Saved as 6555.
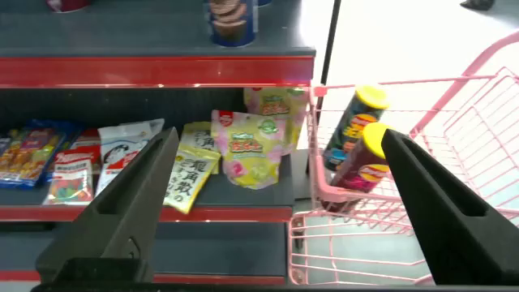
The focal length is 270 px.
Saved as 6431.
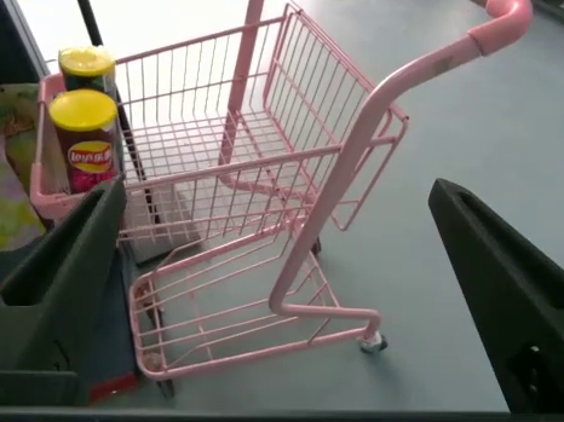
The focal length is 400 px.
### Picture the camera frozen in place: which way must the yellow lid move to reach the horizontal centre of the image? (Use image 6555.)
Left

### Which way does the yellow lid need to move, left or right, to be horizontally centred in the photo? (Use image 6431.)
Right

